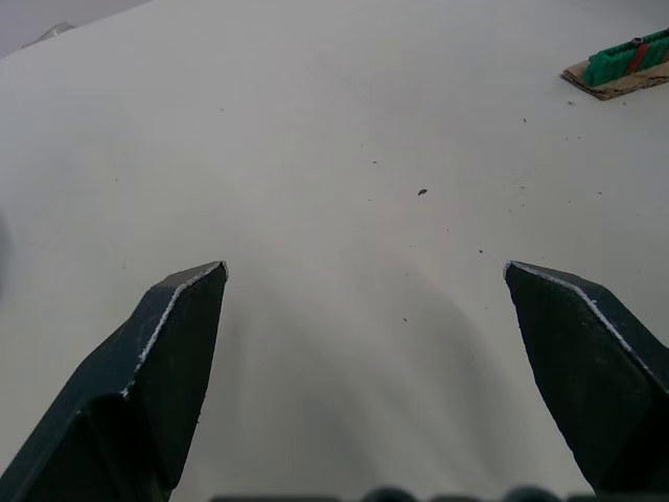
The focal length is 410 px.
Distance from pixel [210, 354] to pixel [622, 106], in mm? 220 millimeters.
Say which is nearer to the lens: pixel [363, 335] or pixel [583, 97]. Pixel [363, 335].
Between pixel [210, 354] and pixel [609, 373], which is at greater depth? Pixel [210, 354].
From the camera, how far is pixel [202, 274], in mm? 86 millimeters.
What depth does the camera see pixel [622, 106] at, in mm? 200 millimeters.
